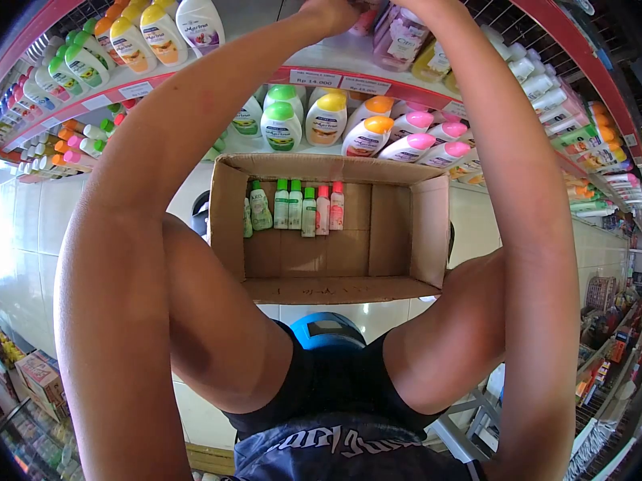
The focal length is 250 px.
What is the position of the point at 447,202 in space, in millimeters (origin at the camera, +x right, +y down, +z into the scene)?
(287, -86, 504)

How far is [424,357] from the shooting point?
11.08 inches

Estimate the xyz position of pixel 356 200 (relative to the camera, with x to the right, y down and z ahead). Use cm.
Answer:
(10.2, -11.4, 69.1)

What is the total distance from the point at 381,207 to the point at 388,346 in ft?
1.36

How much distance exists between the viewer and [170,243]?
18.0 cm

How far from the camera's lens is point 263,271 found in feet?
2.18

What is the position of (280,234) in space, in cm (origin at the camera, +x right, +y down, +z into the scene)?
(-11.0, -1.8, 66.8)

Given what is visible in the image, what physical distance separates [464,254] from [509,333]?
0.61 metres

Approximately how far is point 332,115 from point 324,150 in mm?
196

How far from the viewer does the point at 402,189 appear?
0.69 meters

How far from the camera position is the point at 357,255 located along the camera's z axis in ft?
2.28

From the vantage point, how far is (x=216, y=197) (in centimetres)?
45.8

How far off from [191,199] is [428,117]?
0.63 metres

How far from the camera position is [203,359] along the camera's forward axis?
0.19m

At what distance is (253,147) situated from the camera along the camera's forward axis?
56.0cm

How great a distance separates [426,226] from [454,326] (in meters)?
0.36

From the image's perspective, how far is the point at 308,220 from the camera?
25.58 inches
